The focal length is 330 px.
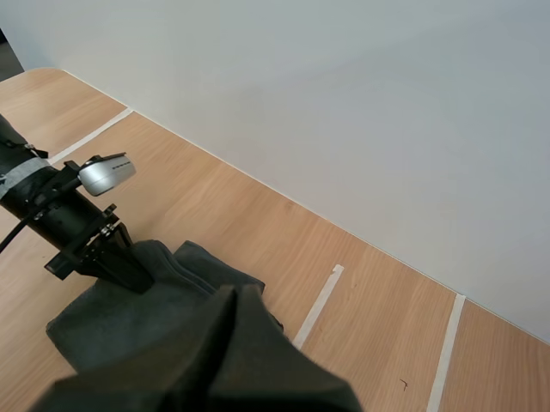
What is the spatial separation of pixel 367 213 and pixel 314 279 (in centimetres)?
11.4

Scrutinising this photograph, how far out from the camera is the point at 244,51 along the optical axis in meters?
0.375

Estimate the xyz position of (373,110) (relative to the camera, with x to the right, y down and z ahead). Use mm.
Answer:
(97, -101, 339)

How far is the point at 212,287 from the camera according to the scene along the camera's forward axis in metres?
0.414

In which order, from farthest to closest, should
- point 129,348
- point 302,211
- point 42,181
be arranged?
point 302,211
point 129,348
point 42,181

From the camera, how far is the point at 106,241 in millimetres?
348

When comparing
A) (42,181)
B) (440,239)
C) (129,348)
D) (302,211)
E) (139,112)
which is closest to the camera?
(42,181)

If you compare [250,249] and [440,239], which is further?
[250,249]

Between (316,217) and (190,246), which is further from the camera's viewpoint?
(316,217)

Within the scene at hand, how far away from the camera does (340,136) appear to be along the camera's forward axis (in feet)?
1.264

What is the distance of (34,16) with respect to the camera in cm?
55.5

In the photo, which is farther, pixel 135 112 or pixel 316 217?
pixel 135 112

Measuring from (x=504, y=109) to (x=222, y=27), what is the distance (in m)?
0.293

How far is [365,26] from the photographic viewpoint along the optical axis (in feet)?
0.940

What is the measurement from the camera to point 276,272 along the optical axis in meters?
0.444

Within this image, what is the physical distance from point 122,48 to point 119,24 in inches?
1.48

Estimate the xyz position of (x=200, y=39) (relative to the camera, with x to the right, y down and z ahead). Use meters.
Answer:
(-0.094, -0.204, 0.397)

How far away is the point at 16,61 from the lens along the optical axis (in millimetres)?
703

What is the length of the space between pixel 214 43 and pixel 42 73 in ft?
1.411

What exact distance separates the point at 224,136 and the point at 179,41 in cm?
13.9

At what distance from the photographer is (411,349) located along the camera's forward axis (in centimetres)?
40.8

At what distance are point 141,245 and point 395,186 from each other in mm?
321

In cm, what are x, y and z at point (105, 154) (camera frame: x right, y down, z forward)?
(-27.4, -8.7, 52.2)
